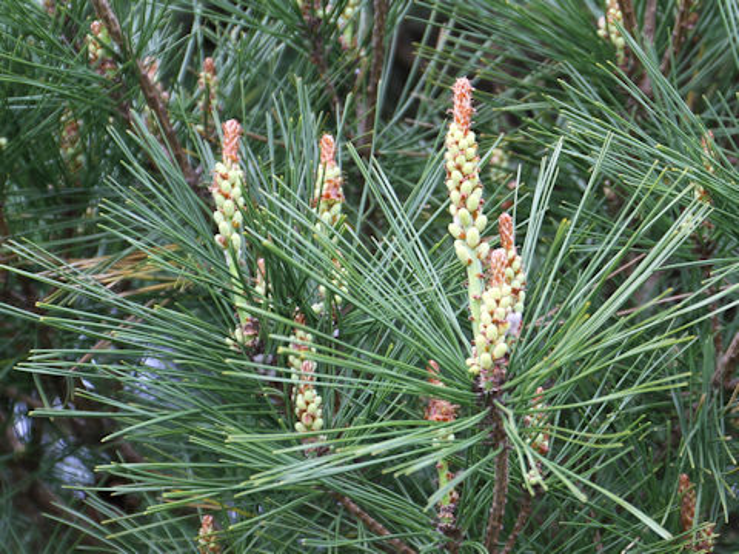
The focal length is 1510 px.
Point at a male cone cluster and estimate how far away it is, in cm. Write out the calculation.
Pixel: (476, 251)
Endpoints: (458, 79), (501, 383)
Size in pixels = √((501 - 458)² + (383 - 79)²) = 307 px
Physical size ≈ 9.2 cm
Depth = focal length · physical size / size in pixels = 1510 · 9.2 / 307 = 45.3 cm
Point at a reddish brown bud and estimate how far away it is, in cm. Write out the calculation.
Pixel: (462, 103)
Endpoints: (462, 77), (464, 131)
Size in pixels = √((464 - 462)² + (131 - 77)²) = 54 px
Physical size ≈ 1.6 cm
Depth = focal length · physical size / size in pixels = 1510 · 1.6 / 54 = 44.7 cm
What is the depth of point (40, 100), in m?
0.633
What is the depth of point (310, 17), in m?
0.675
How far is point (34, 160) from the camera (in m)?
0.676
